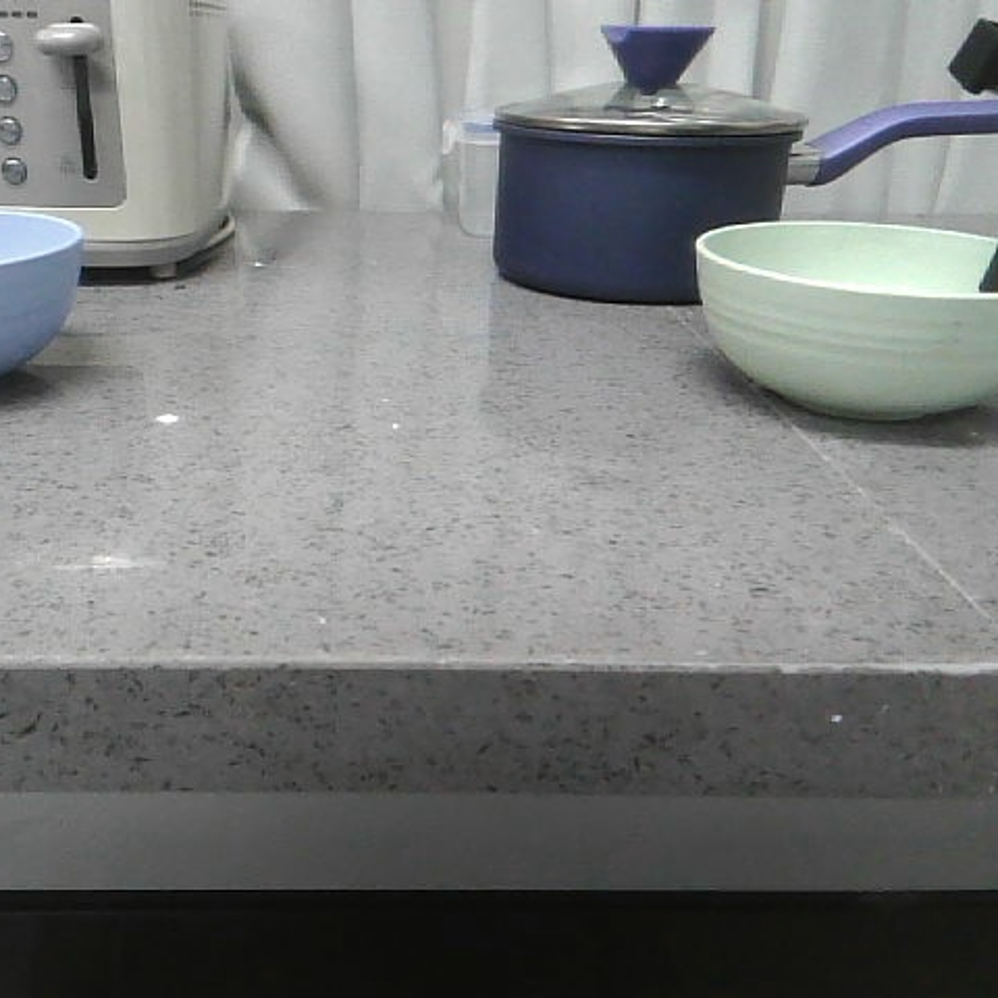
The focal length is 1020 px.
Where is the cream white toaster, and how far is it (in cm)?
(109, 119), 54.3 cm
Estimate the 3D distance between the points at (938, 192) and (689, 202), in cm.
43.0
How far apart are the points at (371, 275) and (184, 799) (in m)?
0.626
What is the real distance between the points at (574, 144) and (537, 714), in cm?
36.6
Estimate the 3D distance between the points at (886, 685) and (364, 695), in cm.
12.5
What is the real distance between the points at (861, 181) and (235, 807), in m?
0.780
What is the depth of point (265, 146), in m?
0.879
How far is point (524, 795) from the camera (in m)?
0.284
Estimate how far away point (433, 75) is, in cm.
83.4
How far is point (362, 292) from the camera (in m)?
0.855
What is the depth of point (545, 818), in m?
0.286
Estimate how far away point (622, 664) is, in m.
0.243
